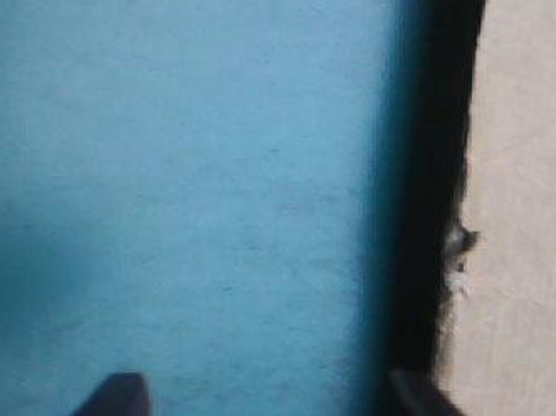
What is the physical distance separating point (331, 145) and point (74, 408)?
3.66 inches

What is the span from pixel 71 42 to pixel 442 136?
0.106 m

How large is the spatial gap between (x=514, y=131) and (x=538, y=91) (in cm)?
1.5

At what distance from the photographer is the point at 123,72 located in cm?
19.5

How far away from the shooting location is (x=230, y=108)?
20.7cm

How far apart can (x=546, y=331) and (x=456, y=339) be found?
0.035 m

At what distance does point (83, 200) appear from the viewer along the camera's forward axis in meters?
0.193

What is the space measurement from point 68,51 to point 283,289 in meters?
0.081

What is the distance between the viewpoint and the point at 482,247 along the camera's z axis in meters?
0.243

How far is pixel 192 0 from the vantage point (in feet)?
0.659

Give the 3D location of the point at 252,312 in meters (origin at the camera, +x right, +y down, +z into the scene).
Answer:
(-0.007, 0.027, 0.215)

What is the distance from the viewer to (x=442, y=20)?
0.760 feet

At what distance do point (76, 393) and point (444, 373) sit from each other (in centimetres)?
10.4

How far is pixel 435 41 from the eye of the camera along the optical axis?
9.11 inches

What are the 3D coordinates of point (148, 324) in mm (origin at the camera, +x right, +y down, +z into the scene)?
(-32, 29, 202)

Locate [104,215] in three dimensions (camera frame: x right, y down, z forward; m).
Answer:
(-0.041, 0.002, 0.196)

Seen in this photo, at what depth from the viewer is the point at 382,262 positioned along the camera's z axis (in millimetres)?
230

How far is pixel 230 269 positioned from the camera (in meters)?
0.211
